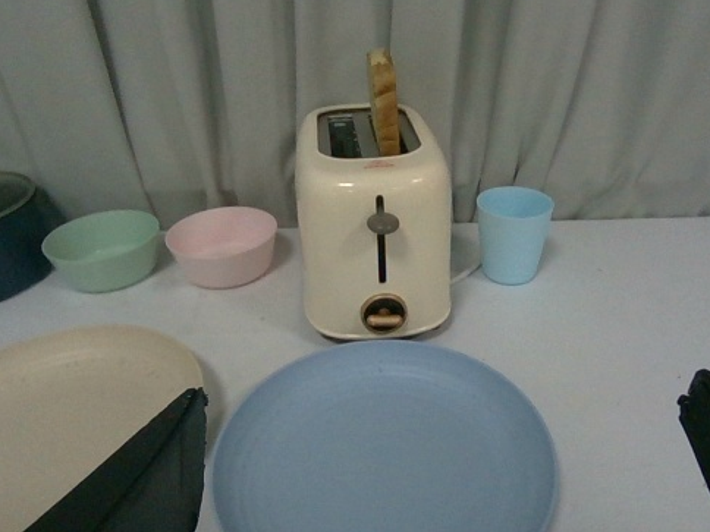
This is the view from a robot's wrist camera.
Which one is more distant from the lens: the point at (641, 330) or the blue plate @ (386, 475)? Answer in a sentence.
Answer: Out of the point at (641, 330) and the blue plate @ (386, 475), the one further from the camera is the point at (641, 330).
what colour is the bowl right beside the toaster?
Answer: pink
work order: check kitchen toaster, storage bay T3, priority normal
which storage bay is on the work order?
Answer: bay T3
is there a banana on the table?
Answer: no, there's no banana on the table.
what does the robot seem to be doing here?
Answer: making or serving toast
